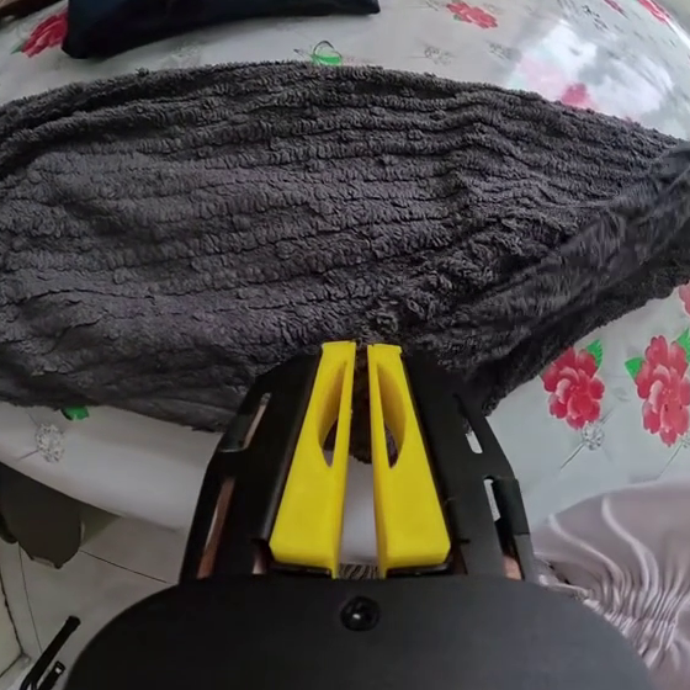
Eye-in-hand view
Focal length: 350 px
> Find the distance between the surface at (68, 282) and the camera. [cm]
17.0 cm.
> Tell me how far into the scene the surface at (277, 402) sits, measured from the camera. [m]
0.095 m.
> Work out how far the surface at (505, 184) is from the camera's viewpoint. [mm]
213 mm.
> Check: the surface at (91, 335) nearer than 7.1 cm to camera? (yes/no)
No.
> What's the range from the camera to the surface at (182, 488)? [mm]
203 mm.
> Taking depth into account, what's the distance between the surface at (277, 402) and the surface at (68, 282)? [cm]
17.6 cm.
